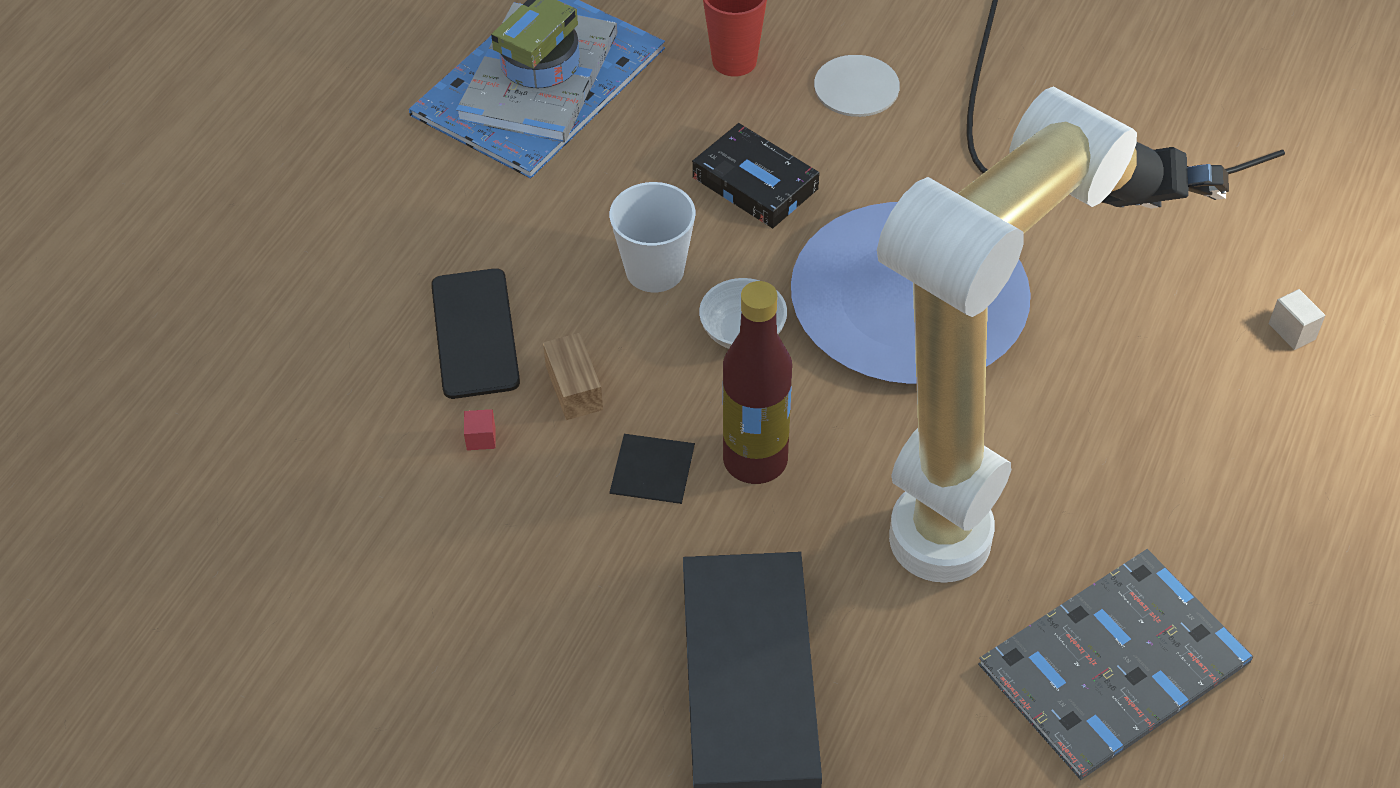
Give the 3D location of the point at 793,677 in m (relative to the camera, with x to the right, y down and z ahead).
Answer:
(0.077, 0.235, 1.549)

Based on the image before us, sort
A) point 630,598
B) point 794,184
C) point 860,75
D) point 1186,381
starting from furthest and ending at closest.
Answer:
point 860,75 → point 794,184 → point 1186,381 → point 630,598

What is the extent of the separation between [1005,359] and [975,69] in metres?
0.40

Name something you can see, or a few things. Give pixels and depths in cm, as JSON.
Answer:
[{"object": "phone", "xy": [474, 333], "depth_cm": 180.6}]

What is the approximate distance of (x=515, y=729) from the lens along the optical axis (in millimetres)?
1558

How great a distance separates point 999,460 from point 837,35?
692mm

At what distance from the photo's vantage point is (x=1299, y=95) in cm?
200.4

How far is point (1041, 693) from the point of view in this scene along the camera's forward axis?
1.56m

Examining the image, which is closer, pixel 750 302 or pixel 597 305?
pixel 750 302

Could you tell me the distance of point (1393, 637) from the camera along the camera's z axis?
5.257ft

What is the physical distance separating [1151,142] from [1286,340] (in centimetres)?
28.5

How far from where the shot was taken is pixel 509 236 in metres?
1.89

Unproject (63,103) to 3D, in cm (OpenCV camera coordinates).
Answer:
(-68.6, -31.3, 201.6)

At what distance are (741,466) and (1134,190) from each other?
421 mm

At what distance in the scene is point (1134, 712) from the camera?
1.55 meters

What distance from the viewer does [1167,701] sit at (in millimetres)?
1555

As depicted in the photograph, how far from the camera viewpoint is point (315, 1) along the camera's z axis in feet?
6.93

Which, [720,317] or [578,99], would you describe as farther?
[578,99]
